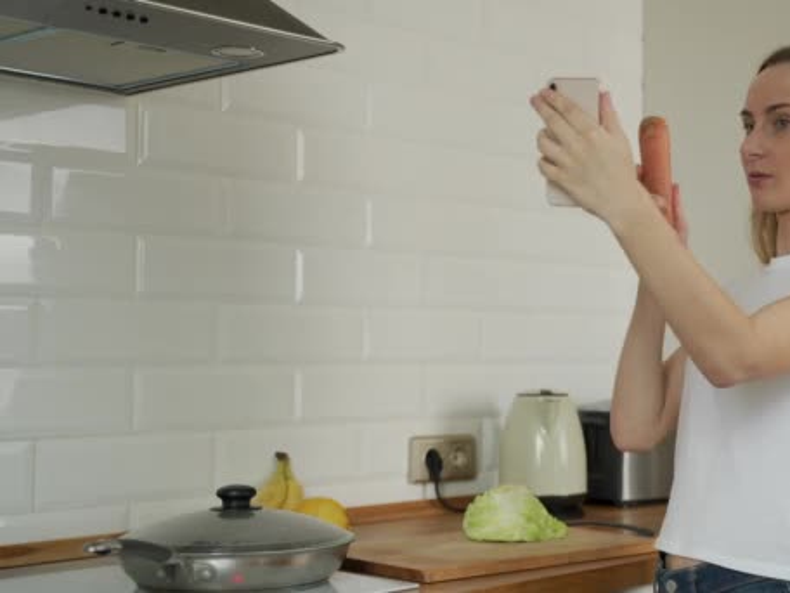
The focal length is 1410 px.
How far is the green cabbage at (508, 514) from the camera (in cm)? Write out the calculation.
Endpoints: (462, 525), (567, 526)
True span ≈ 15.9 cm
Span in the image = √((567 − 462)² + (526 − 525)²) = 105 px
Distance from the camera = focal length × true span / span in the image = 1410 × 15.9 / 105 = 213.5 cm
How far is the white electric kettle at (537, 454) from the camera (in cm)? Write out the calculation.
Endpoints: (554, 390), (554, 515)
True span ≈ 21.7 cm
Span in the image = 515 − 390 = 125 px
Distance from the camera = focal length × true span / span in the image = 1410 × 21.7 / 125 = 244.8 cm
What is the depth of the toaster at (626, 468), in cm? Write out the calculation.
Endpoints: (606, 401), (606, 504)
True span ≈ 19.1 cm
Span in the image = 504 − 401 = 103 px
Distance from the camera = focal length × true span / span in the image = 1410 × 19.1 / 103 = 261.5 cm
